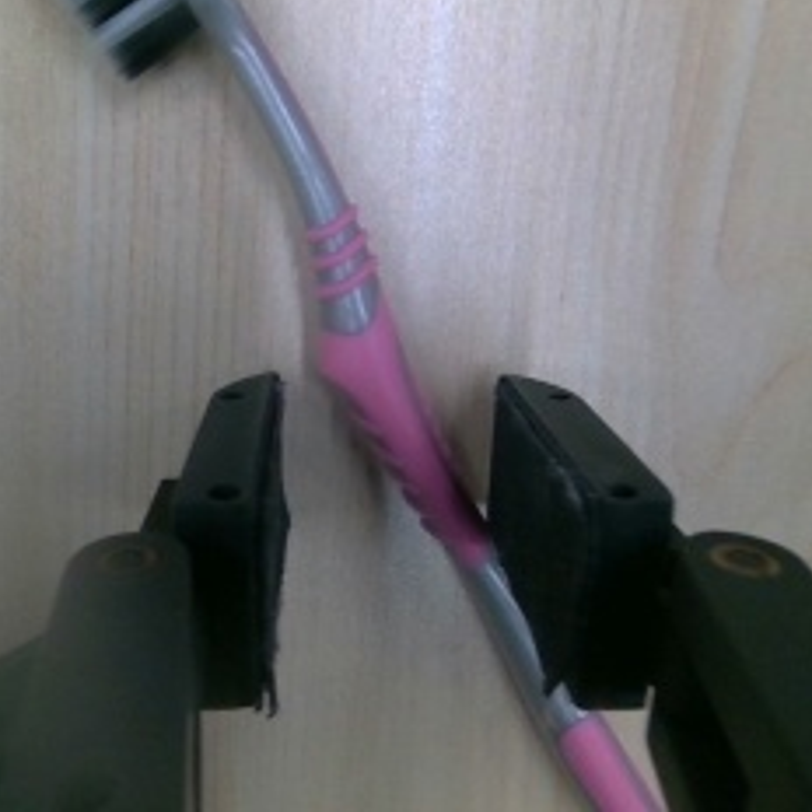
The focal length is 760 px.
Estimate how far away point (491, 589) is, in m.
0.106
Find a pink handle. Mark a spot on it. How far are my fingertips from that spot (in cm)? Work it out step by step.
Where the fingertips would meet: pixel (380, 449), depth ~ 11.2 cm
Pink handle: pixel (365, 369), depth ~ 9.8 cm
Forward = object depth - fingertip depth = 9.8 - 11.2 = -1.4 cm
Right of the fingertips ~ -0.3 cm
Down from the fingertips ~ -1.1 cm
Straight-line distance = sqrt(forward**2 + right**2 + down**2) = sqrt((-1.4)**2 + (-0.3)**2 + (-1.1)**2) = 1.8 cm
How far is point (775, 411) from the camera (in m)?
0.116
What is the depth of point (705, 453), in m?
0.117
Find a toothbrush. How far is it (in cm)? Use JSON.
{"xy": [148, 8], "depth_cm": 8.7}
